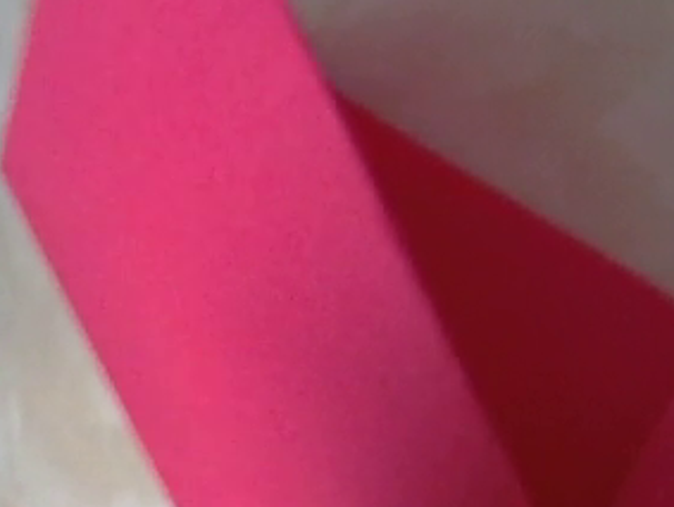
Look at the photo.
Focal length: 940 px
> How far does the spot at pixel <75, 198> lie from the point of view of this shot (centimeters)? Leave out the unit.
14.2
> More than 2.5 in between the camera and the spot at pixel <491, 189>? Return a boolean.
true
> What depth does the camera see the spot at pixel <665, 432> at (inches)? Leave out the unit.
3.5
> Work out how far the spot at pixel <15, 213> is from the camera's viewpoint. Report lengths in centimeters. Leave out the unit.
18.6
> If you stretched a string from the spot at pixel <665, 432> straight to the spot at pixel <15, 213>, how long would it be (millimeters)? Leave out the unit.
138
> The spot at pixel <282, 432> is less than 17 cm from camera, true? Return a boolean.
true
